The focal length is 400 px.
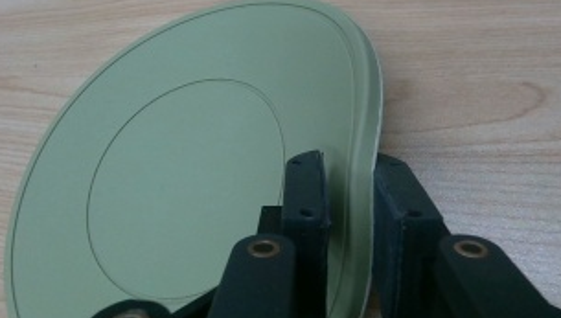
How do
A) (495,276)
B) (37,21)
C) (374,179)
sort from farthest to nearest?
(37,21), (374,179), (495,276)

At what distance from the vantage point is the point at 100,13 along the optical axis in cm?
21.2

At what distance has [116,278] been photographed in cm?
12.6

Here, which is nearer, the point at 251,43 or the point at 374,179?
the point at 374,179

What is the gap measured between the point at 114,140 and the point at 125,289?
0.067 metres

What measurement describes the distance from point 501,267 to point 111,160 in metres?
0.142

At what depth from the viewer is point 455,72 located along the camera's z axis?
13.3 centimetres

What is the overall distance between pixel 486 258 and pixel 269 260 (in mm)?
36

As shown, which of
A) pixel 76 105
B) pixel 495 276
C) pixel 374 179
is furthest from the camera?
pixel 76 105

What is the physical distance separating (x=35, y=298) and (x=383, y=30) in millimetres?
153

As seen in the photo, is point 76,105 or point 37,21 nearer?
point 76,105

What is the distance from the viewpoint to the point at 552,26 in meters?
0.128

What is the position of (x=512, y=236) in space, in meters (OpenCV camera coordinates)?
(0.066, 0.022, 0.109)

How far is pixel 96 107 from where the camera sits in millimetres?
177

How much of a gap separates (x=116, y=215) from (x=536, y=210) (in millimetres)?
134

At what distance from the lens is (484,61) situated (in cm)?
13.1

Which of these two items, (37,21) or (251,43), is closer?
(251,43)

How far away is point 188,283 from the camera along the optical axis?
0.113 meters

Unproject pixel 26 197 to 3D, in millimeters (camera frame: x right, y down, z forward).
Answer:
(-103, 16, 170)

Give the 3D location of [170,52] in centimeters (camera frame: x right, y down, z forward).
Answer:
(-4.7, -4.6, 17.5)

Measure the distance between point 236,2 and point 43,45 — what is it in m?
0.115

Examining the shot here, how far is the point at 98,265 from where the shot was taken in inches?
5.22

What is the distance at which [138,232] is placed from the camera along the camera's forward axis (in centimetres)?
13.3
